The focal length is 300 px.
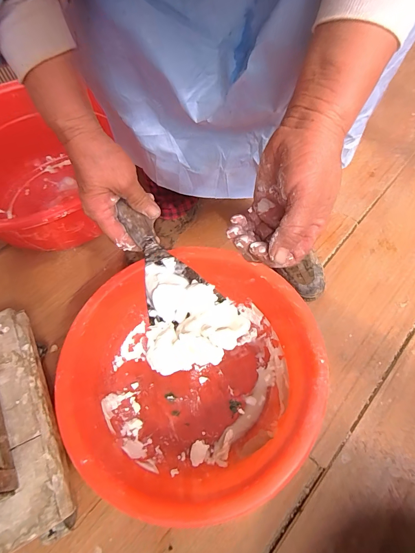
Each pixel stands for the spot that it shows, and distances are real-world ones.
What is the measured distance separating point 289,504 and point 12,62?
626 millimetres

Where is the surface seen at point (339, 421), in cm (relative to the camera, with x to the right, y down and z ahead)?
(22.0, 24.1, 50.5)

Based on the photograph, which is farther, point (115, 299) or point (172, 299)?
point (115, 299)

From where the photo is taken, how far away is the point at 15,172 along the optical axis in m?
0.799

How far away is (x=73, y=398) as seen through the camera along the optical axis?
0.434m

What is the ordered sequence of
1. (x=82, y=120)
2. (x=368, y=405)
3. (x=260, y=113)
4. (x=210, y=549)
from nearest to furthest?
(x=82, y=120), (x=260, y=113), (x=210, y=549), (x=368, y=405)

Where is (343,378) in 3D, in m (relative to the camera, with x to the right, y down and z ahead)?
(0.240, 0.180, 0.540)

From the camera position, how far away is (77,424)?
422 millimetres

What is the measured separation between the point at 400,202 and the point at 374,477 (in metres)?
0.595

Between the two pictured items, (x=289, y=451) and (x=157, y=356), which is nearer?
(x=157, y=356)

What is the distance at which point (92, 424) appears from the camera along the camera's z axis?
1.453 feet

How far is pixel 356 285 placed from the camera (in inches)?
24.45

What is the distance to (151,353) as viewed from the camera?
0.241 meters

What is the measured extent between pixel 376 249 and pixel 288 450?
480 mm

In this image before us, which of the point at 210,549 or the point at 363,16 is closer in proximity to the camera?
the point at 363,16

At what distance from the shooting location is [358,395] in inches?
20.64

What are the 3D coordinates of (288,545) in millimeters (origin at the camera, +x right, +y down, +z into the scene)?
(114, 383, 433)

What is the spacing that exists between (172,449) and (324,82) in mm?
522

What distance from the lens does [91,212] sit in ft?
0.957

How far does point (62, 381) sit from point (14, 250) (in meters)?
0.451

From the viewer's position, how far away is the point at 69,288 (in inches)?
26.11

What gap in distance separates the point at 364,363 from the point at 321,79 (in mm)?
486

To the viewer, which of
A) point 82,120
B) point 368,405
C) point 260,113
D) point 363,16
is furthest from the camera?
point 368,405
